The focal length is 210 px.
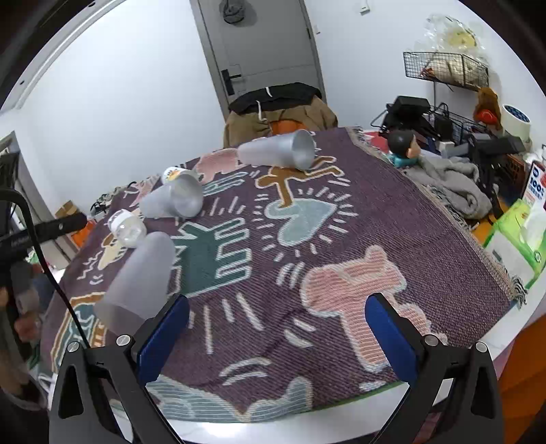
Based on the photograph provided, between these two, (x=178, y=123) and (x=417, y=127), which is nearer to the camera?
(x=417, y=127)

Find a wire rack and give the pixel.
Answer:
(447, 72)

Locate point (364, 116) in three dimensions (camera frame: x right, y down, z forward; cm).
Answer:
(55.2, -74.5, 108.5)

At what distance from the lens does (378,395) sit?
122 millimetres

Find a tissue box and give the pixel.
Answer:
[515,232]

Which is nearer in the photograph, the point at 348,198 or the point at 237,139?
the point at 348,198

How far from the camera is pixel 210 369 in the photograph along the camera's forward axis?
172 millimetres

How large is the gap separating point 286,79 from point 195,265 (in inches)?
68.46

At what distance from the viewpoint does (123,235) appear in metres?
0.329

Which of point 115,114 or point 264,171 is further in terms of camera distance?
point 115,114

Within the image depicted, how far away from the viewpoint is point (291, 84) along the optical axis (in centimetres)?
92.2

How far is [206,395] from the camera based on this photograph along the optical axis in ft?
0.491

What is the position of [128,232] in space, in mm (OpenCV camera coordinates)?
(-284, -5, 334)

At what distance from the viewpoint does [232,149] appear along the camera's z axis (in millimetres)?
542

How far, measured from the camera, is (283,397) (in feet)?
0.464

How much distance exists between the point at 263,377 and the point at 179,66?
194.3cm

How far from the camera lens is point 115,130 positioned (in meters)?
1.323

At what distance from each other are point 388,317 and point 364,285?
13.2cm
